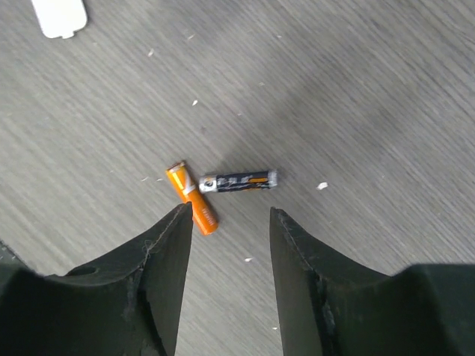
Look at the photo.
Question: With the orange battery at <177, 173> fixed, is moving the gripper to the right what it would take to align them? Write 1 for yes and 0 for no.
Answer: 0

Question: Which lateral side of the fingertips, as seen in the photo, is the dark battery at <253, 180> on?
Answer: Right

